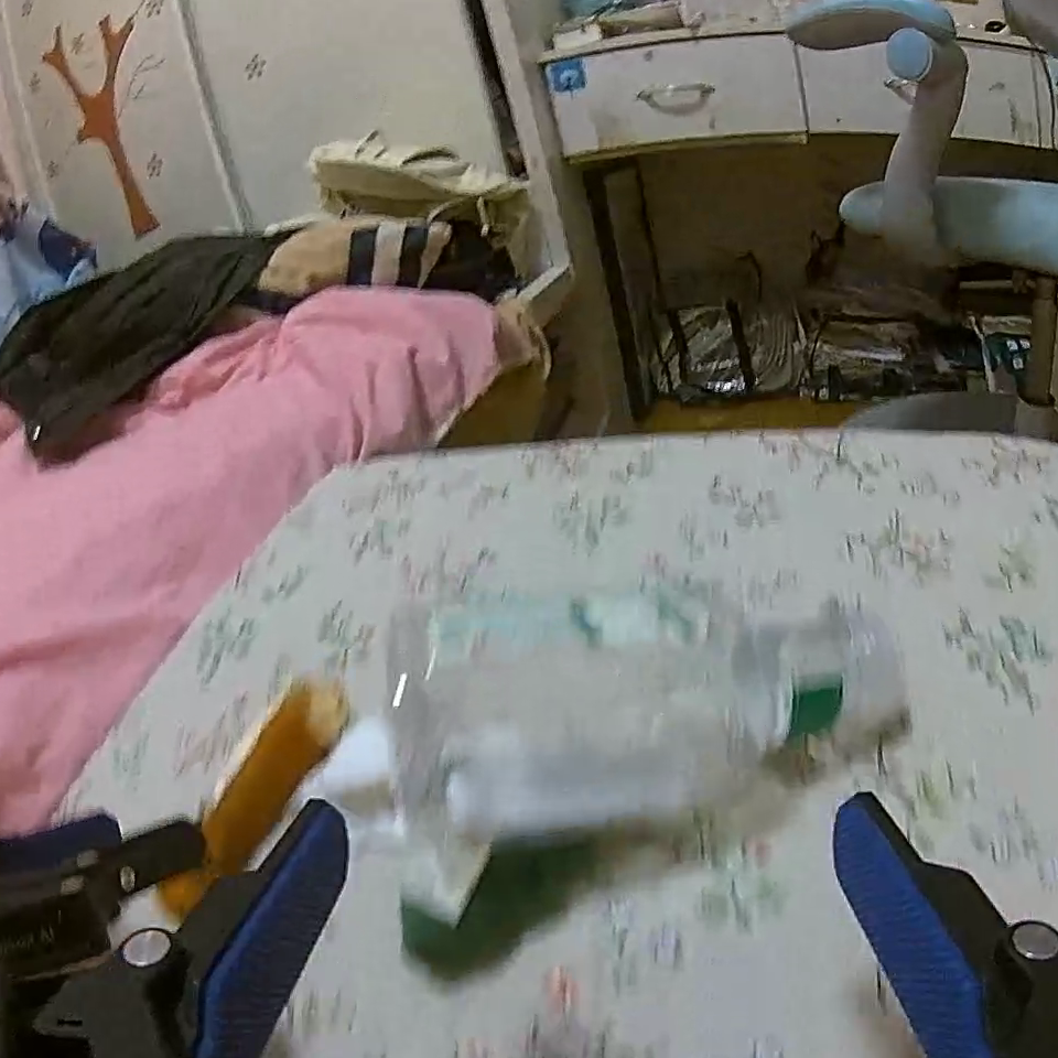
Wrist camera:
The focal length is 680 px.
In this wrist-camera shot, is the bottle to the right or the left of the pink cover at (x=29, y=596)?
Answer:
right
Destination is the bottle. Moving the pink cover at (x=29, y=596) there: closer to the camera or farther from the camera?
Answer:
closer
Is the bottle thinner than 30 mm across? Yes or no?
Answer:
no
